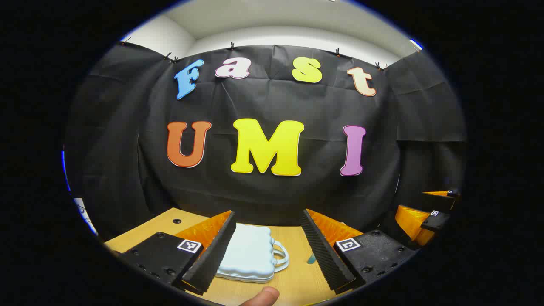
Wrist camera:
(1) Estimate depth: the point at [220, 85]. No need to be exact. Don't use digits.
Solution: Sixty-five centimetres
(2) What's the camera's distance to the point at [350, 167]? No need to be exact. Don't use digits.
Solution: Sixty-two centimetres
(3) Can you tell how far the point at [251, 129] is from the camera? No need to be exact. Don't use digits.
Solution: Sixty-four centimetres
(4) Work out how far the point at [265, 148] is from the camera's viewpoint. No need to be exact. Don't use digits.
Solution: Sixty-three centimetres
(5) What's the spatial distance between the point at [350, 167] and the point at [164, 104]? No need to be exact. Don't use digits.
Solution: One hundred twenty-three centimetres
